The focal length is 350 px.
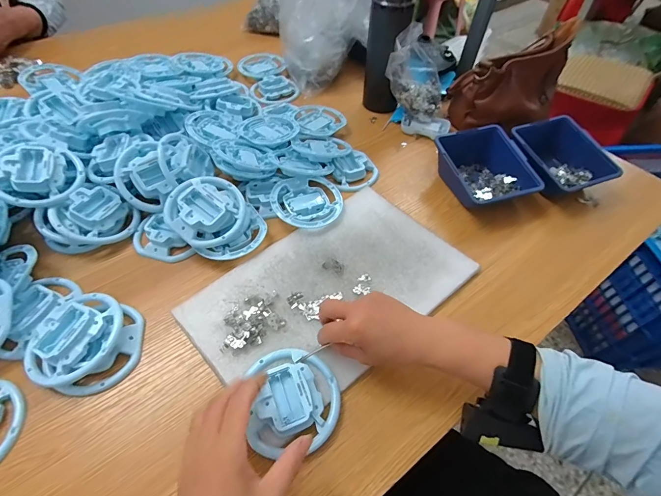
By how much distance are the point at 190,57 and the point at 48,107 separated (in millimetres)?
300

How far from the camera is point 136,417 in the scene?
357mm

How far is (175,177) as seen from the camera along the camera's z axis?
0.49m

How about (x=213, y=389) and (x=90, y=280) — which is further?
(x=90, y=280)

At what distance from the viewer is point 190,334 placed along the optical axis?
1.324ft

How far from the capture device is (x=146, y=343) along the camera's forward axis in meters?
0.41

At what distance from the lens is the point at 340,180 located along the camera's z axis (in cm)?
57.1

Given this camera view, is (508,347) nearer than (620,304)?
Yes

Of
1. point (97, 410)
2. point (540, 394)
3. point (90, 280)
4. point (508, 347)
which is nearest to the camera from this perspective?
point (540, 394)

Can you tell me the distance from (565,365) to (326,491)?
9.46 inches

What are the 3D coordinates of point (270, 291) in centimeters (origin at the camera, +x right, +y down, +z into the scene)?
(-7.6, 5.6, 44.1)

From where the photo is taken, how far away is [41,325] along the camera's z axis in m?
0.38

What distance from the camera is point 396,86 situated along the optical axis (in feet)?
2.08

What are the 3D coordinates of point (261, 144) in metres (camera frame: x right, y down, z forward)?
(-0.115, -0.174, 0.583)

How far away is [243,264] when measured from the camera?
46.5 centimetres

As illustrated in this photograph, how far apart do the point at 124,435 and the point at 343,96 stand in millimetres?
680

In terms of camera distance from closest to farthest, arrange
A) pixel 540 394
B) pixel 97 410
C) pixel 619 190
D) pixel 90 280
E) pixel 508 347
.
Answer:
pixel 540 394 → pixel 508 347 → pixel 97 410 → pixel 90 280 → pixel 619 190

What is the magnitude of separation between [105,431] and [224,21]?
3.210ft

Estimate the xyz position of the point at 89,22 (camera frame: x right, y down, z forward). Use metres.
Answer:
(-0.694, -0.650, 1.005)

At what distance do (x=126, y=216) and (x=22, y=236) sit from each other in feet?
0.48

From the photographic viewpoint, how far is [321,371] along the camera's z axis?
0.38 m

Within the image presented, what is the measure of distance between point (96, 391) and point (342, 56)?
722 mm
